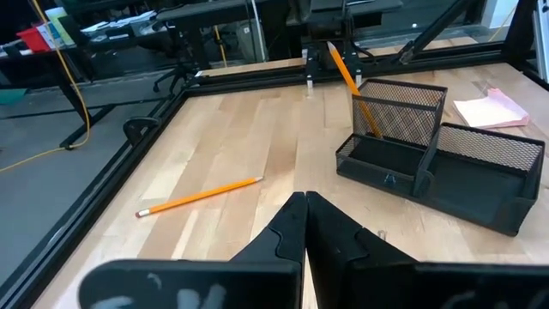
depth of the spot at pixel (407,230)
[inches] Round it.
12 inches.
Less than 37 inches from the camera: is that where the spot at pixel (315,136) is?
Yes.
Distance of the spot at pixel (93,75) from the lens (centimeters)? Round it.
358 centimeters.
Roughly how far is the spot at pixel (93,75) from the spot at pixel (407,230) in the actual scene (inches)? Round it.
169 inches.
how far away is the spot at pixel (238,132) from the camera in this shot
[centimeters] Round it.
53 centimeters.
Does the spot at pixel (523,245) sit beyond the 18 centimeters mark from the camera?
Yes.
